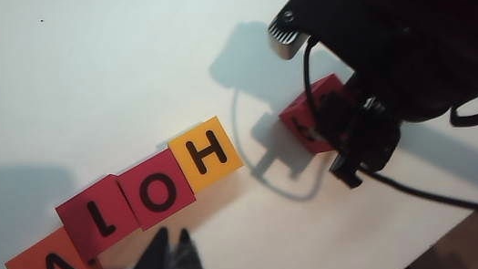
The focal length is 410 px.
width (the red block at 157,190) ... 51 millimeters
